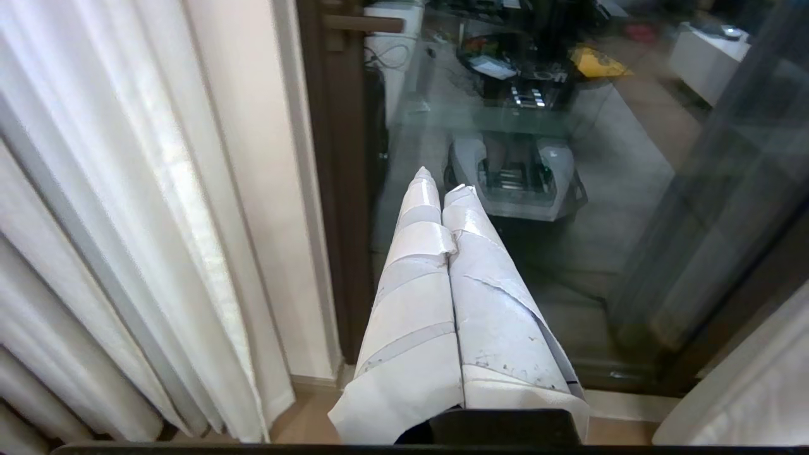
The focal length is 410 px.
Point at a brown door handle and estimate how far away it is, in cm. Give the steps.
Location: (369, 24)
Endpoints: (323, 22), (403, 26)
Size in the image = √((403 − 323)² + (26 − 22)²) = 80 px
Physical size ≈ 11.7 cm
Distance = focal length × physical size ÷ size in the image = 410 × 11.7 ÷ 80 = 60.0 cm
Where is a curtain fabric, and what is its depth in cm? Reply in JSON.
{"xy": [127, 260], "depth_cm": 62.1}
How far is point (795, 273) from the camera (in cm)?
84.5
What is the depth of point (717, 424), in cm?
87.6
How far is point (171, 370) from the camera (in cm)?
84.0
